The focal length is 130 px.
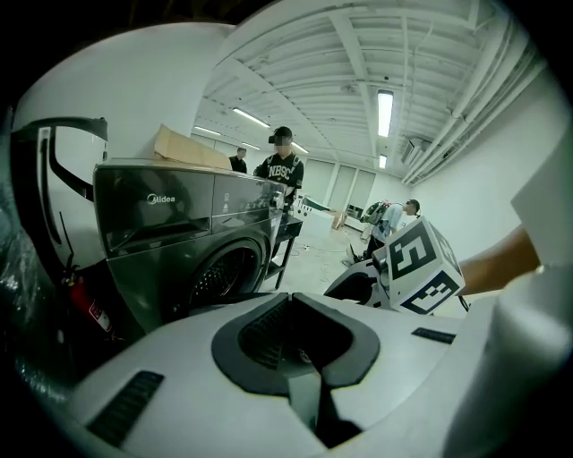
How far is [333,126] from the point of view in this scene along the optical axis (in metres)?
2.949

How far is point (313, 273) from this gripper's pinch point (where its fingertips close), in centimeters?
195.8

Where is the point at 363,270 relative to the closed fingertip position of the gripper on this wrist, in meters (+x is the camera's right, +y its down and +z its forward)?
(0.110, 0.013, 0.079)

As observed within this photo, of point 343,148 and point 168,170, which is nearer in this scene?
point 168,170

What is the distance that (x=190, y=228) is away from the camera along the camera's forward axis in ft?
0.753

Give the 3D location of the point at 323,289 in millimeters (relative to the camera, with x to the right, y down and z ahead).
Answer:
(473, 803, 1644)

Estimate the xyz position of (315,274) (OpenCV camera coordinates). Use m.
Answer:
(0.419, 0.688, 1.928)

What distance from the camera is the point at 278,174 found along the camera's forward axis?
130.1 centimetres

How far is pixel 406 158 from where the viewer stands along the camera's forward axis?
2488 millimetres

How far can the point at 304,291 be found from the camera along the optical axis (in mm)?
1540

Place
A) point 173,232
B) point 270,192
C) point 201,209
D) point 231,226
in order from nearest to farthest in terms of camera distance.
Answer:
point 173,232
point 201,209
point 231,226
point 270,192

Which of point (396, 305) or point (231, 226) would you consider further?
point (231, 226)

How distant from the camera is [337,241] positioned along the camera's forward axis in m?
3.564

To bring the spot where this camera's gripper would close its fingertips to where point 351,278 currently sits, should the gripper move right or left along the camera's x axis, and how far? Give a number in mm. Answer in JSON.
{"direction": "right", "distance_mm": 95}

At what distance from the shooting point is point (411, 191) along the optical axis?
375.9cm

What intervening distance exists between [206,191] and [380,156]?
429.7 centimetres

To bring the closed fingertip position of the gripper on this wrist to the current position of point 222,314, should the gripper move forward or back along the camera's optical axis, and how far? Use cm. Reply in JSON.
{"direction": "back", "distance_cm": 4.3}

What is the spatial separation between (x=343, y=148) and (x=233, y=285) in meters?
5.191

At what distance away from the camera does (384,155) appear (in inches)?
112.86

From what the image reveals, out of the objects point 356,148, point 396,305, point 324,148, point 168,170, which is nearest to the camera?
point 396,305

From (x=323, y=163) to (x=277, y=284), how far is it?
5484 mm

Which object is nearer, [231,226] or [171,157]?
[231,226]

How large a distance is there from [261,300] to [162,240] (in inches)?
8.81

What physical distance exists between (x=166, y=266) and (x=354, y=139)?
14.856ft

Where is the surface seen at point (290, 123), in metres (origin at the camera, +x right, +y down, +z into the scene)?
(0.093, -3.134, 3.460)

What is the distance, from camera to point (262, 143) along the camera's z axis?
16.536 feet

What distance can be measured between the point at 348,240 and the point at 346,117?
3231mm
